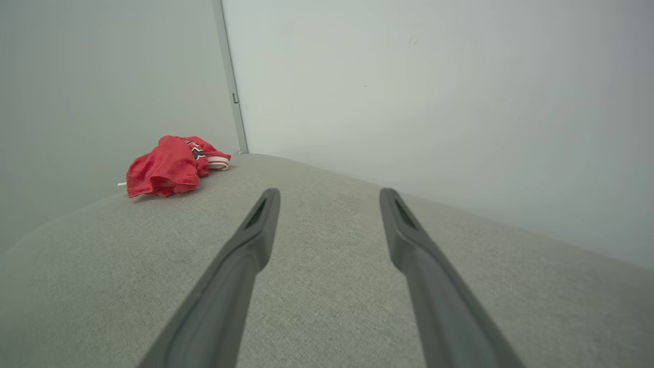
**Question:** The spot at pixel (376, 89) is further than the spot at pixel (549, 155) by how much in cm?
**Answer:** Around 16.7 centimetres.

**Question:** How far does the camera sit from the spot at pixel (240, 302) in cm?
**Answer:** Around 7.0 centimetres.

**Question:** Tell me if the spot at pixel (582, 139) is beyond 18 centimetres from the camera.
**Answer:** Yes.

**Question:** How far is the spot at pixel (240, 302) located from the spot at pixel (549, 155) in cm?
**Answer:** Around 55.1 centimetres.

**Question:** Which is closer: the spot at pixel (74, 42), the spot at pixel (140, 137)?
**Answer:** The spot at pixel (74, 42).

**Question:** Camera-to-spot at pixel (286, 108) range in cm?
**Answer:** Around 80.3 centimetres.

